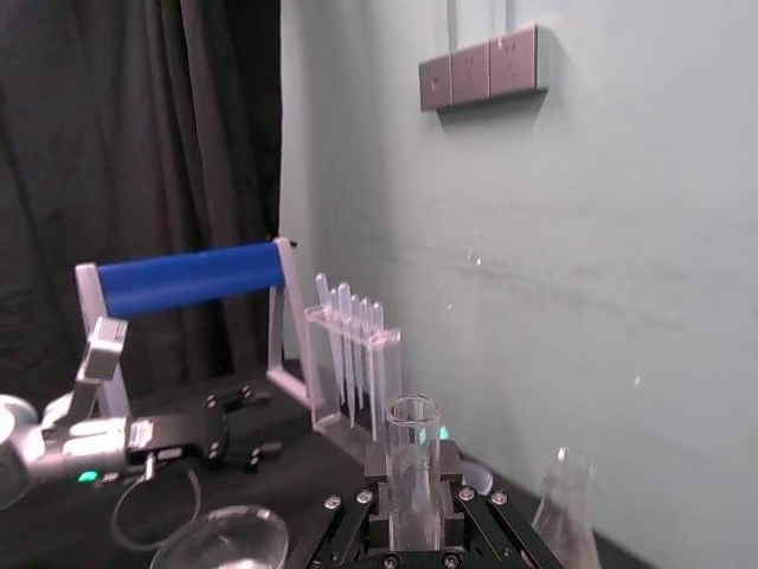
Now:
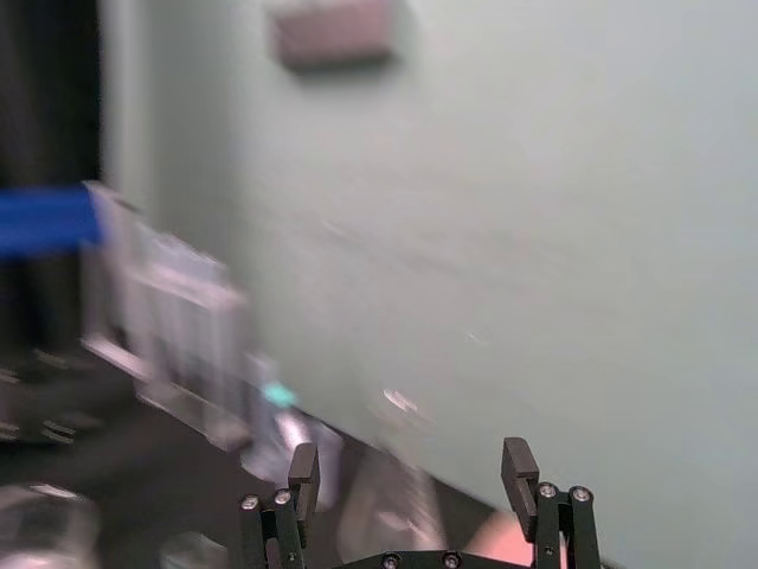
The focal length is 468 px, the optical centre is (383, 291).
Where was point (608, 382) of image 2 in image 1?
[737, 407]
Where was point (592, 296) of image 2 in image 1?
[716, 314]
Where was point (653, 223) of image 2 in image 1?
out of view
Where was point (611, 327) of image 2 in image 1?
[740, 347]
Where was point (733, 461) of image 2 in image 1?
out of view
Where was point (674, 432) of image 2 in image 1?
out of view
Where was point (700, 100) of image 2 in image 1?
out of view
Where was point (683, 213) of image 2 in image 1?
out of view
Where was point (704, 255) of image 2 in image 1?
out of view
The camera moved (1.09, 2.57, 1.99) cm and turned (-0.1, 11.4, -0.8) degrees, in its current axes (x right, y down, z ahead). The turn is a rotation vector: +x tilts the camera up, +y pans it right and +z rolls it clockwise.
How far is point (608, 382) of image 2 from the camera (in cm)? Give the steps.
Match in image 1: (737, 407)
Lens distortion: small
Corrected for the turn = (737, 407) rotated by (0.1, -11.4, 0.8) degrees = (607, 397)
Shift in y = 397 − 382 = 15 px
Pixels from centre = 397 − 291 = 106 px
Depth = (focal length × move down − pixels from centre × move ahead) ÷ shift = (468 × 2.57 − 106 × 1.99) ÷ 15 = (1202.76 − 210.94) ÷ 15 = 991.82 ÷ 15 = 66.1 cm
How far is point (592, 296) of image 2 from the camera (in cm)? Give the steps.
Match in image 1: (716, 314)
Lens distortion: small
Corrected for the turn = (716, 314) rotated by (0.1, -11.4, 0.8) degrees = (591, 314)
Shift in y = 314 − 296 = 18 px
Pixels from centre = 314 − 291 = 23 px
Depth = (focal length × move down − pixels from centre × move ahead) ÷ shift = (468 × 2.57 − 23 × 1.99) ÷ 18 = (1202.76 − 45.77) ÷ 18 = 1156.99 ÷ 18 = 64.3 cm
